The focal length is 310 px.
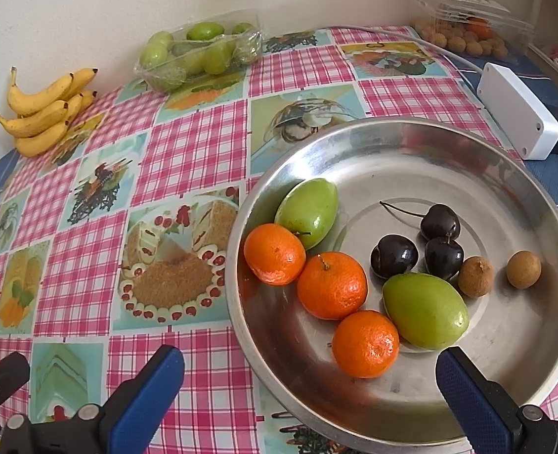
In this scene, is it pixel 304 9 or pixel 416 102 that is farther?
pixel 304 9

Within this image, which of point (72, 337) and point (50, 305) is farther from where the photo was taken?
point (50, 305)

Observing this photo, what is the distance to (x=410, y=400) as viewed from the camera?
0.471ft

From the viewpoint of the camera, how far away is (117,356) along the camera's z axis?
0.199 meters

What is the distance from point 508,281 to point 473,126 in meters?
0.171

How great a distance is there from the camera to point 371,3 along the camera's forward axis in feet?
1.264

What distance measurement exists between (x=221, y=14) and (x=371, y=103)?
321mm

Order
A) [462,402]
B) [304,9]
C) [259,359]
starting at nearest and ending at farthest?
[462,402], [259,359], [304,9]

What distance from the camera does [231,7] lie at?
1.318 feet

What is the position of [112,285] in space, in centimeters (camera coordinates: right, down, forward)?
(-14.8, 4.7, 23.6)

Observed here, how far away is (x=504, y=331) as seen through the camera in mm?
149

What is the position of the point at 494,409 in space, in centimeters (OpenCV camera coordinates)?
(5.6, 4.7, 5.4)

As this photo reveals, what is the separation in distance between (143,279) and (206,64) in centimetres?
29.7

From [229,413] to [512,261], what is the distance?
21.3 cm

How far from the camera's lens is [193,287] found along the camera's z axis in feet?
0.714

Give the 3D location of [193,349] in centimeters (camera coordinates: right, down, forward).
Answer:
(-6.0, 8.2, 19.1)

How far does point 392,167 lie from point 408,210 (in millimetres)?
41

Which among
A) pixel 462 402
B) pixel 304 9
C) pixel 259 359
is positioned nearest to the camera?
pixel 462 402

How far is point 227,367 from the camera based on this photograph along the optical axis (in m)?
0.180

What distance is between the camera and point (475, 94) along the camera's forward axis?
279 millimetres

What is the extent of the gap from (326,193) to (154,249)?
151 mm

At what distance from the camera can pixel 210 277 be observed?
21.9cm

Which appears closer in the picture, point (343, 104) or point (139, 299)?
point (139, 299)
